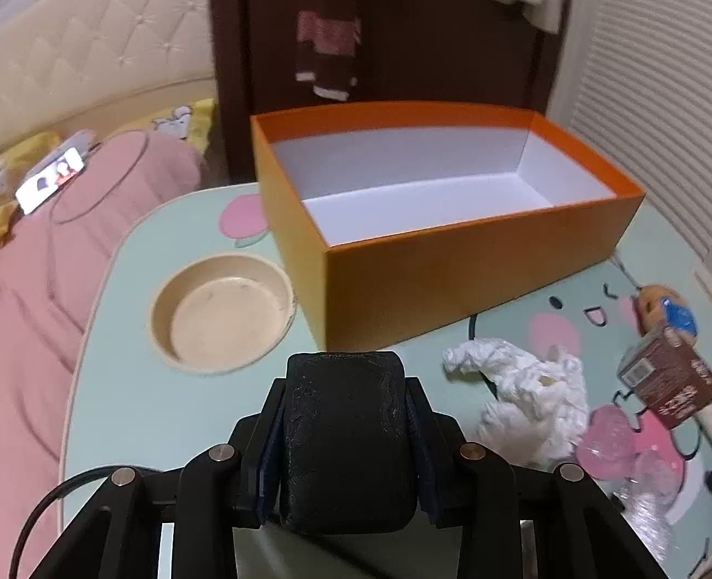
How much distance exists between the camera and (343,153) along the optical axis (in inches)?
7.88

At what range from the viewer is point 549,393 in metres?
0.100

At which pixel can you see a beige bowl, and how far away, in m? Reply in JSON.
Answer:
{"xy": [223, 312], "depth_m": 0.167}

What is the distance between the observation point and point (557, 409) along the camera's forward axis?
100mm

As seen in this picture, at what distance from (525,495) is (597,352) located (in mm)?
131

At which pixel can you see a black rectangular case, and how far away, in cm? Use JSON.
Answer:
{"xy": [344, 438], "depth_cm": 8.4}

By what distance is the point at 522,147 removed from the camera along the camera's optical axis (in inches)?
10.05

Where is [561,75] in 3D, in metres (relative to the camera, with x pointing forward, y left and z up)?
(0.603, -0.516, 0.538)

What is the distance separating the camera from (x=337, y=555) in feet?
0.289

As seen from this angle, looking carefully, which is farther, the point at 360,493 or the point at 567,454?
the point at 567,454

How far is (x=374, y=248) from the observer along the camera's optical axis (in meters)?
0.094

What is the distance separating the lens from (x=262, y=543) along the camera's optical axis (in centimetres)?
8.9

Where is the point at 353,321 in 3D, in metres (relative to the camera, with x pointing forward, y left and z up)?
(0.118, 0.001, -0.011)

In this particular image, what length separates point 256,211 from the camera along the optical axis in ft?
0.690

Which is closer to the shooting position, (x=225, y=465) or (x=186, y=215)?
(x=225, y=465)

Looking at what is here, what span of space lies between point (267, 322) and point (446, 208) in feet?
0.457

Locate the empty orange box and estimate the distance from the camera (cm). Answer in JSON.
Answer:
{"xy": [456, 268], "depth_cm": 11.9}

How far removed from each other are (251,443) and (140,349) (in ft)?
0.320

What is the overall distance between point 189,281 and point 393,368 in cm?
13.2

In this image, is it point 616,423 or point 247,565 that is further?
point 616,423
